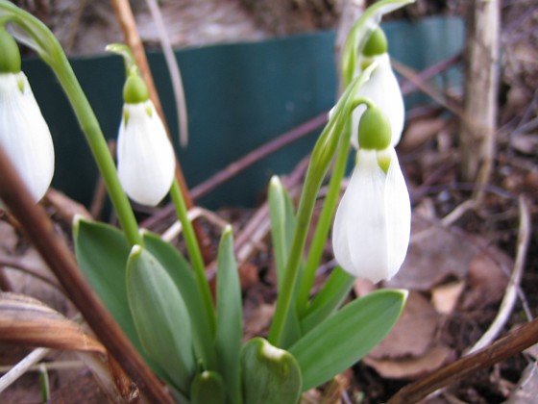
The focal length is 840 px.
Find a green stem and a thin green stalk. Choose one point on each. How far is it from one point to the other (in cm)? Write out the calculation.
Green stem: at (326, 214), depth ≈ 19.9 cm
Thin green stalk: at (310, 198), depth ≈ 17.4 cm
Gap in the image plane ≈ 0.6 cm
Depth gap = 19.9 - 17.4 = 2.5 cm
Distance = √(gap in the image plane² + depth gap²) = √(0.6² + 2.5²) = 2.6 cm
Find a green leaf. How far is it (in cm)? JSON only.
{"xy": [282, 249], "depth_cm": 21.0}
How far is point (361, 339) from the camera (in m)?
0.189
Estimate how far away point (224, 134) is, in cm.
30.7
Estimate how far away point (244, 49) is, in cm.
29.6
